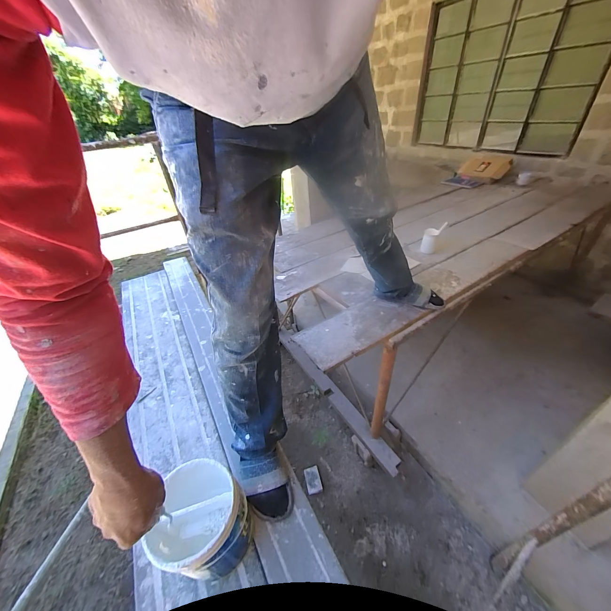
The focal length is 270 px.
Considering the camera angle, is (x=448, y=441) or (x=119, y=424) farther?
(x=448, y=441)

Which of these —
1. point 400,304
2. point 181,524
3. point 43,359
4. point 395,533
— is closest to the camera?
point 43,359

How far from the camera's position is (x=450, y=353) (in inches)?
68.94

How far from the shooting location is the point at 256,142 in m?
0.413

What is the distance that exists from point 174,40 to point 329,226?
1.624 meters

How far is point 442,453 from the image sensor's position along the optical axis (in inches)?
51.66

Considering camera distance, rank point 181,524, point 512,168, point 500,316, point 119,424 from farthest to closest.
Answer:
point 512,168 > point 500,316 > point 181,524 > point 119,424

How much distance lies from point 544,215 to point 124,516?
87.72 inches

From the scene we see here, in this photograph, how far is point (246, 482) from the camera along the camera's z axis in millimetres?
671

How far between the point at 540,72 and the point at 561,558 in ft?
9.190

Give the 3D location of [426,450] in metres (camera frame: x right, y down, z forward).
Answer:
(0.598, 0.722, 1.329)

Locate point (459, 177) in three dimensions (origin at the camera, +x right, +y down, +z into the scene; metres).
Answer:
(1.322, -1.096, 2.299)

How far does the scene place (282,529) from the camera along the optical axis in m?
0.620

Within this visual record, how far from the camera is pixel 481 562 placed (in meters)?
1.096

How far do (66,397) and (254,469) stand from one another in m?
0.523

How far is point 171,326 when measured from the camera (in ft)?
3.950

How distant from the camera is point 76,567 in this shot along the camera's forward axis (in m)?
1.129

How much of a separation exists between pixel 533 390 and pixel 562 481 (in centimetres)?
64.4

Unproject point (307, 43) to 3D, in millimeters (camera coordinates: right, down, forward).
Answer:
(1, -195, 199)

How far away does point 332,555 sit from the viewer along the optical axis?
579mm

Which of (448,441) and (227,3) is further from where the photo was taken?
(448,441)

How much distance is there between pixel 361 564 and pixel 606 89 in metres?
2.948

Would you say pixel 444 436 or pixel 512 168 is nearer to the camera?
pixel 444 436
